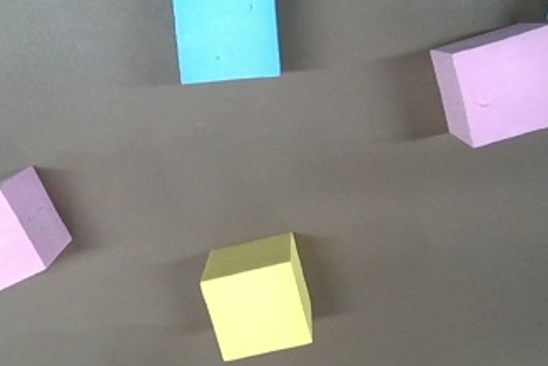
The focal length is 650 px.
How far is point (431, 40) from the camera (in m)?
0.439
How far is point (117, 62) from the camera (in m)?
0.453
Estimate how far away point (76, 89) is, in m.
0.460
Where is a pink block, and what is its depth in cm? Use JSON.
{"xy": [2, 236], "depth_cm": 42.8}
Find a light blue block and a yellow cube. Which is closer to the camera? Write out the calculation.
Light blue block: pixel (226, 17), depth: about 38.5 cm
Yellow cube: pixel (254, 293), depth: about 42.5 cm
Depths: 38.5 < 42.5
Closer: light blue block
